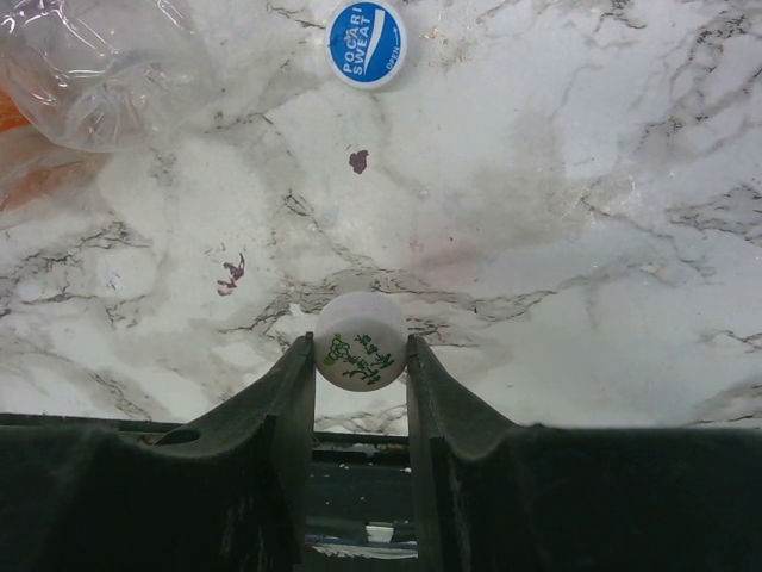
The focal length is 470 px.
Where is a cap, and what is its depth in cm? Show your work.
Location: (366, 36)
Edge pixels: (325, 44), (406, 44)
Apparent span = 406 − 325 = 81 px
Real span ≈ 2.8 cm
Depth = focal length × real span ÷ apparent span = 470 × 2.8 ÷ 81 = 16.2 cm
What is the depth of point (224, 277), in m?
0.222
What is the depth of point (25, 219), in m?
0.226
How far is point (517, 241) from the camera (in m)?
0.192
